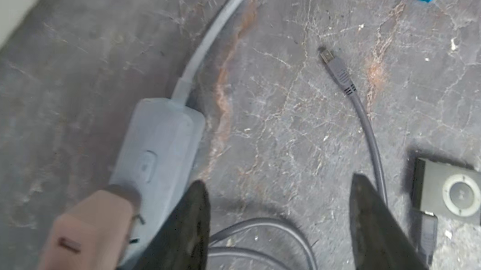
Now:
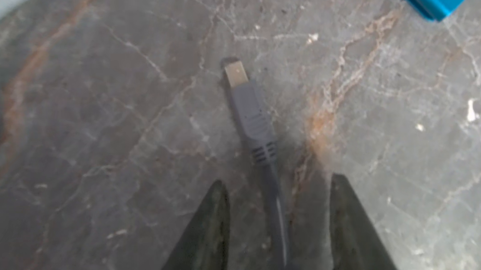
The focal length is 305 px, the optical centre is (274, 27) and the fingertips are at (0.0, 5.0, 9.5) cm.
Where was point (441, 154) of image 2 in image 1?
[440, 70]
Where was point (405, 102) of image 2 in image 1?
[417, 48]
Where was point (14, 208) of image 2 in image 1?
[238, 141]
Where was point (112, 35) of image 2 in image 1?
[256, 51]
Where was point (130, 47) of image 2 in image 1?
[267, 55]
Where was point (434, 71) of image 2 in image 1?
[430, 28]
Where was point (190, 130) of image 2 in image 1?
[309, 88]
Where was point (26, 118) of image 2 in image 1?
[228, 101]
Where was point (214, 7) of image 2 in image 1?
[304, 23]
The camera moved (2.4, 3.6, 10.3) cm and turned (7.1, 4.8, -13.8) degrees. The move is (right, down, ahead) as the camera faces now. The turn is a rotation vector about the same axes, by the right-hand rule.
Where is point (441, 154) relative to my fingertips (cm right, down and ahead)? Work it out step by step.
Same point in image 1: (440, 70)
Lens distortion: small
Corrected for the turn = (440, 70) rotated by (-7.1, -4.8, 13.8) degrees = (394, 142)
Parallax in x = 394 - 441 = -47 px
Pixels from centre = 394 - 274 = 120 px
Depth = (focal length * move right - pixels from centre * move ahead) / parallax = (305 * 2.4 - 120 * 10.3) / (-47) = (732 - 1236) / (-47) = -504 / (-47) = 10.7 cm
Right of the camera ~ 5.8 cm
Down from the camera ~ 4.2 cm
Offset = (right, down, depth) - fingertips = (5.8, 4.2, 10.7) - (0.0, 5.0, 9.5) = (5.8, -0.8, 1.2) cm
Between the fingers? no
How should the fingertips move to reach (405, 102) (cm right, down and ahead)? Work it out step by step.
Same point in image 1: (417, 48)
Lens distortion: small
Corrected for the turn = (417, 48) rotated by (-7.1, -4.8, 13.8) degrees = (377, 115)
Parallax in x = 377 - 405 = -28 px
Pixels from centre = 377 - 274 = 103 px
Depth = (focal length * move right - pixels from centre * move ahead) / parallax = (305 * 2.4 - 103 * 10.3) / (-28) = (732 - 1060.9) / (-28) = -328.9 / (-28) = 11.7 cm
Right of the camera ~ 5.0 cm
Down from the camera ~ 2.7 cm
Offset = (right, down, depth) - fingertips = (5.0, 2.7, 11.7) - (0.0, 5.0, 9.5) = (5.0, -2.3, 2.2) cm
Between the fingers? no
